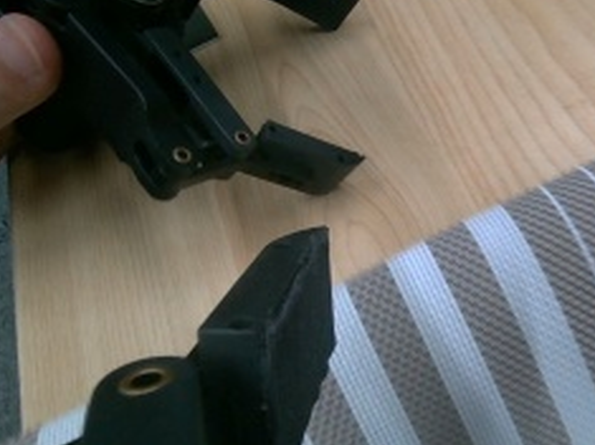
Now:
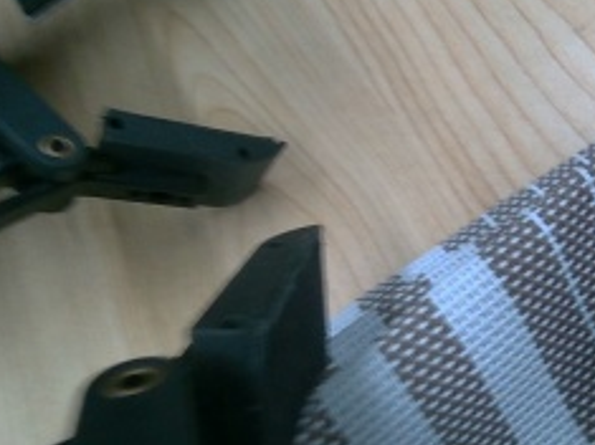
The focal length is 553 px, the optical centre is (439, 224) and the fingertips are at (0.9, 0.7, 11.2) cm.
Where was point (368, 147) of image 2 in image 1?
[418, 167]
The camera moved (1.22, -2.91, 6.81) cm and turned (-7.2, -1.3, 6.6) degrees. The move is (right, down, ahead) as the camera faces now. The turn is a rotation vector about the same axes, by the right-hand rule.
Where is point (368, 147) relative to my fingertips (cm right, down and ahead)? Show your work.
Match in image 1: (418, 167)
Lens distortion: small
Without the rotation = (418, 167) rotated by (7.2, 1.3, -6.6) degrees = (420, 98)
Parallax in x = 420 − 368 = 52 px
Pixels from centre = 420 − 439 = -19 px
Depth = (focal length × move right − pixels from centre × move ahead) / parallax = (553 × 1.22 − (-19) × 6.81) / 52 = (674.66 − (-129.39)) / 52 = 804.05 / 52 = 15.5 cm
Right of the camera = (x − centre x) × depth / focal length = (368 − 439) × 15.5 / 553 = -2.0 cm
Down from the camera = (y − centre y) × depth / focal length = (147 − 224) × 15.5 / 553 = -2.2 cm
Offset = (right, down, depth) − fingertips = (-2.0, -2.2, 15.5) − (0.9, 0.7, 11.2) = (-2.9, -2.9, 4.3) cm
If I closed now, would that point be between the fingertips? no
